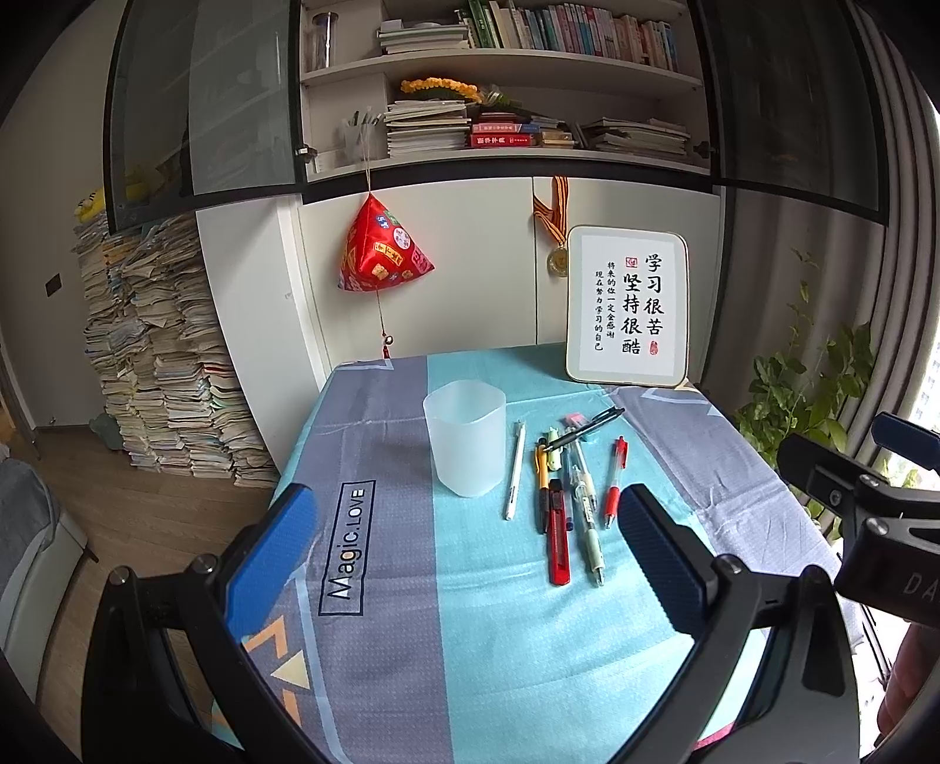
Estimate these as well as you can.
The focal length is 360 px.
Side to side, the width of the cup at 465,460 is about 7.0 centimetres.
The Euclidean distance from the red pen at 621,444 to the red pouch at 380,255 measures 50.5 centimetres.
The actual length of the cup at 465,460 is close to 11.7 centimetres.
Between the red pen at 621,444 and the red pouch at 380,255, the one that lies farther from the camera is the red pouch.
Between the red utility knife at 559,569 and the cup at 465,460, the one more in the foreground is the red utility knife.
